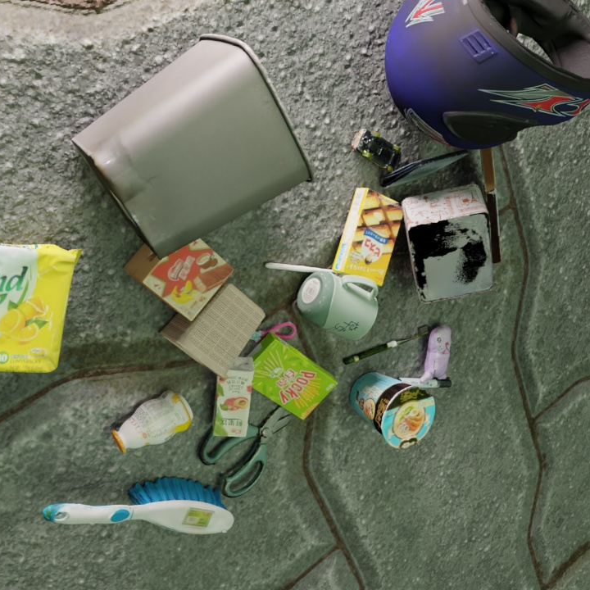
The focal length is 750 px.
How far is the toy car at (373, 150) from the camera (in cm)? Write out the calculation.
Edge pixels: (355, 135), (399, 163)
Physical size ≈ 8.2 cm
Size in the image = sqrt((399 - 355)^2 + (163 - 135)^2) = 52 px
Depth = focal length * physical size / size in the image = 750 * 8.2 / 52 = 118.3 cm
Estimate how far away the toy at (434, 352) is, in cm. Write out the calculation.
Edge pixels: (442, 324), (433, 378)
Physical size ≈ 9.9 cm
Size in the image = sqrt((442 - 433)^2 + (378 - 324)^2) = 55 px
Depth = focal length * physical size / size in the image = 750 * 9.9 / 55 = 135.0 cm
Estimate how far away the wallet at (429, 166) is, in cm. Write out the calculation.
Edge pixels: (380, 182), (467, 153)
Physical size ≈ 14.4 cm
Size in the image = sqrt((467 - 380)^2 + (182 - 153)^2) = 92 px
Depth = focal length * physical size / size in the image = 750 * 14.4 / 92 = 117.4 cm
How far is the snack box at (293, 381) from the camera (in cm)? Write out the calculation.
Edge pixels: (251, 351), (320, 402)
Physical size ≈ 13.5 cm
Size in the image = sqrt((320 - 251)^2 + (402 - 351)^2) = 86 px
Depth = focal length * physical size / size in the image = 750 * 13.5 / 86 = 117.7 cm
